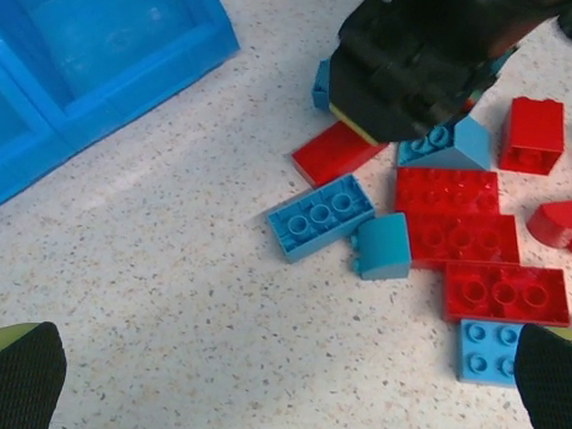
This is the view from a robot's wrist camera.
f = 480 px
If this picture were rotated 90 degrees clockwise, which of the light blue brick at pixel (315, 219) or the red lego at pixel (520, 295) would be further left? Answer: The red lego.
Measured horizontally, which is nearer the left border of the photo: the red lego at pixel (520, 295) or the light blue brick at pixel (315, 219)? Answer: The light blue brick.
In a mirror-image copy of the picture, is the red lego at pixel (520, 295) farther right than the light blue brick at pixel (315, 219)? Answer: No.
